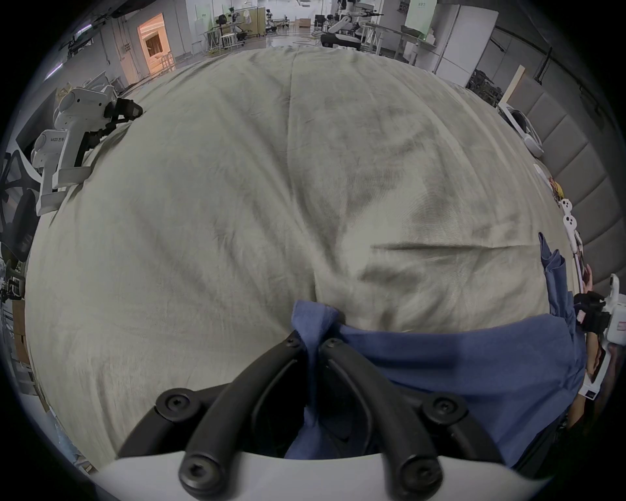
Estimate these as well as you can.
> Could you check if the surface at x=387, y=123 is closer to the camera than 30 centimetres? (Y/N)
Y
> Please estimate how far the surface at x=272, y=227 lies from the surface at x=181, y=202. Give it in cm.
7.5 centimetres
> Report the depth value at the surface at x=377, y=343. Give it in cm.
9.2 centimetres
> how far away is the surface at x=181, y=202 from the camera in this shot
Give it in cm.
11.1 centimetres
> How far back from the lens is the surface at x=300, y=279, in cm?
10.7 centimetres
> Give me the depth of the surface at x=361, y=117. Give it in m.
0.160 metres
